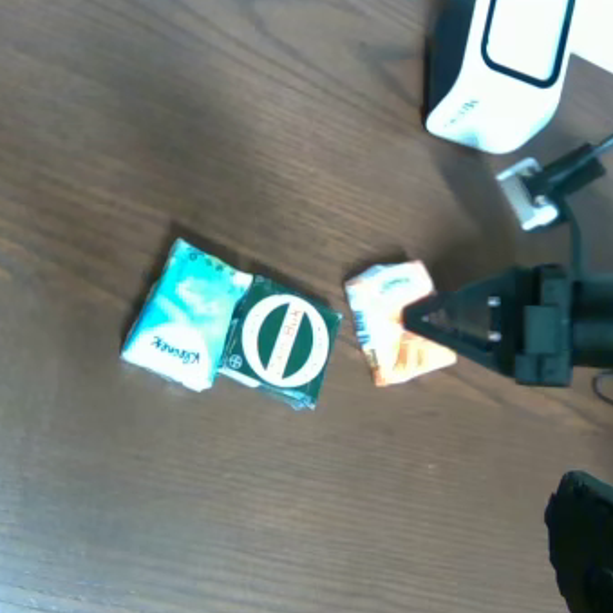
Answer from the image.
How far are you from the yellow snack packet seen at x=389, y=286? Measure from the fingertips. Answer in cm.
31.5
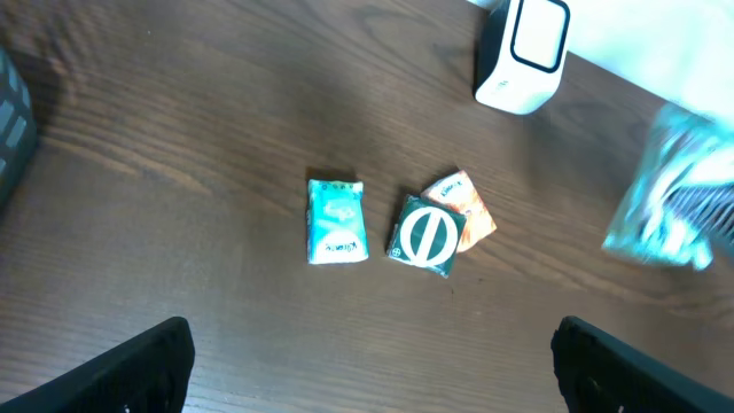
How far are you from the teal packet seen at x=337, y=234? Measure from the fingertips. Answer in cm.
23.7
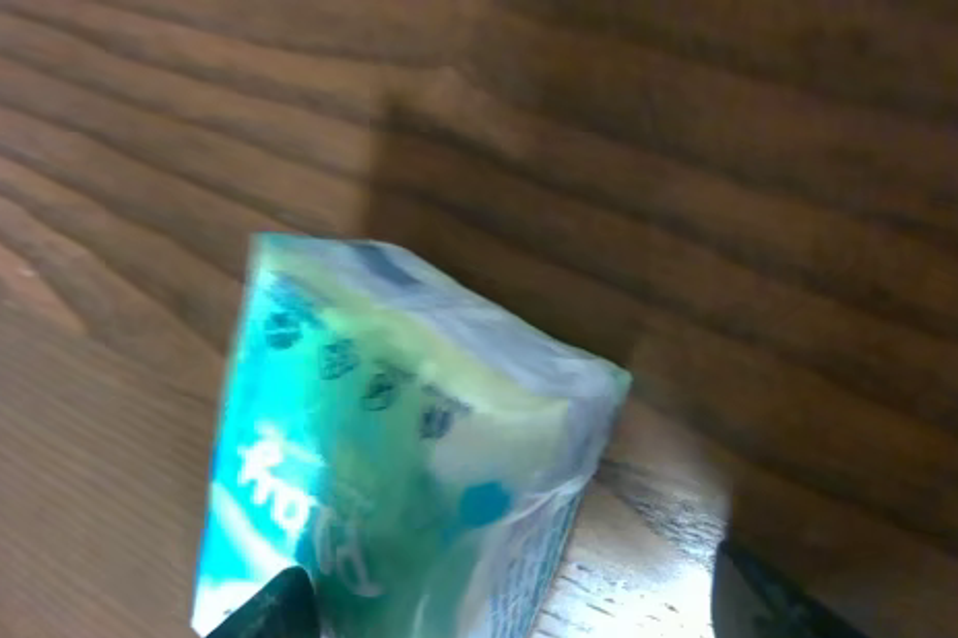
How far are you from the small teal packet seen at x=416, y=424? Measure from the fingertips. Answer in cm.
3.5
